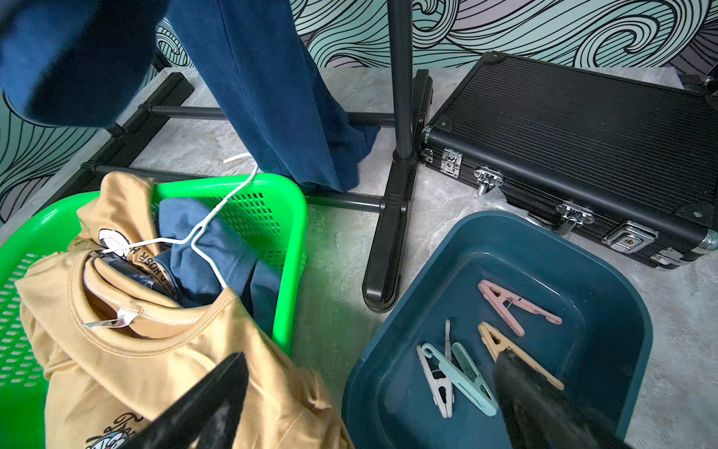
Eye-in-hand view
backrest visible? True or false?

false

